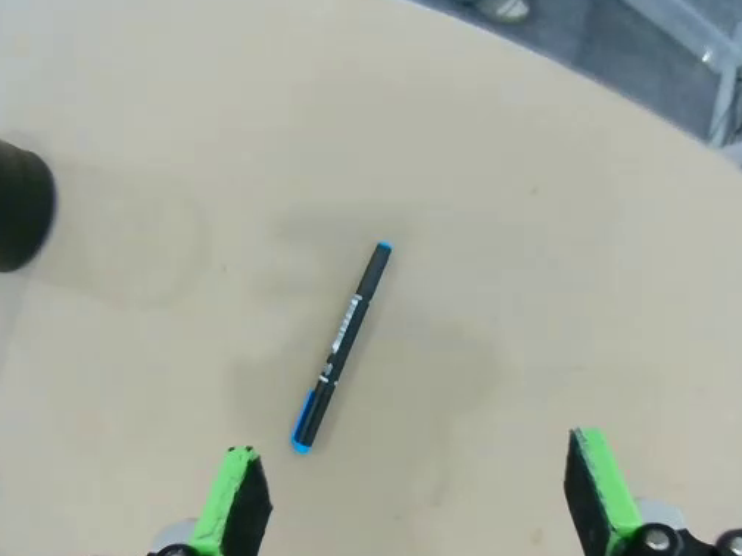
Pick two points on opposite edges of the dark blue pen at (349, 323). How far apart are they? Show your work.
Actual size ≈ 13.1 cm
Endpoints: (297, 451), (383, 241)
Apparent size = √((383 − 297)² + (451 − 241)²) = 227 px
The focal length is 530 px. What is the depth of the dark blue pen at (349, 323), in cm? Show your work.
Distance = focal length × actual size ÷ apparent size = 530 × 13.1 ÷ 227 = 30.6 cm
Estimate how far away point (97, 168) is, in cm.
27.9
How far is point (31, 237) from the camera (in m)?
0.263
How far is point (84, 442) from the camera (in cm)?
28.6
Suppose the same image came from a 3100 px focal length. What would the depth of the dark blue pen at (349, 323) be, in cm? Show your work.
Distance = focal length × actual size ÷ apparent size = 3100 × 13.1 ÷ 227 = 178.9 cm
